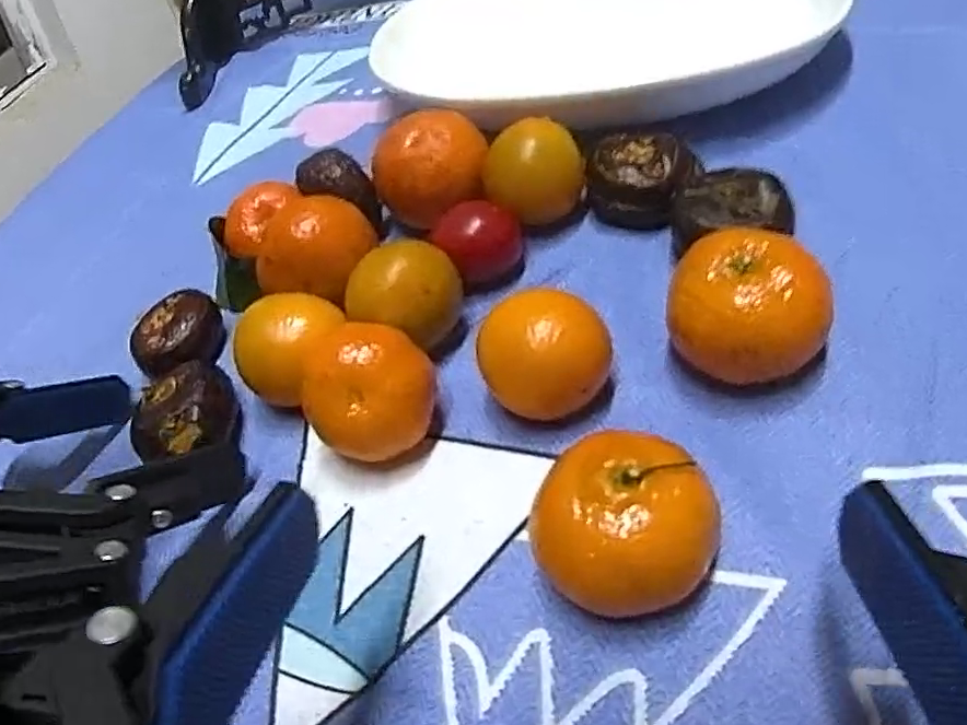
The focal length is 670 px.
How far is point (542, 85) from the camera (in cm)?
32.0
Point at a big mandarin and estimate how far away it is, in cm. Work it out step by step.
Position in the image: (543, 350)
Edges: (514, 293), (575, 413)
Size in the image = √((575 - 514)² + (413 - 293)²) = 135 px
Real size ≈ 3.5 cm
Distance = focal length × real size / size in the image = 670 × 3.5 / 135 = 17.4 cm
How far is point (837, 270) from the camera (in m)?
0.204
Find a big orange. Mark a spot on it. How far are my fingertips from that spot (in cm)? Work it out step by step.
Where the fingertips would meet: at (582, 482), depth ≈ 12.9 cm
Big orange: at (367, 375), depth ≈ 16.9 cm
Forward = object depth - fingertip depth = 16.9 - 12.9 = 4.0 cm
Right of the fingertips ≈ -5.6 cm
Down from the fingertips ≈ -1.6 cm
Distance = √(forward² + right² + down²) = √(4.0² + (-5.6)² + (-1.6)²) = 7.1 cm
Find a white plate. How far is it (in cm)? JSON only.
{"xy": [609, 30], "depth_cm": 36.4}
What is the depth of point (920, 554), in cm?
8.6
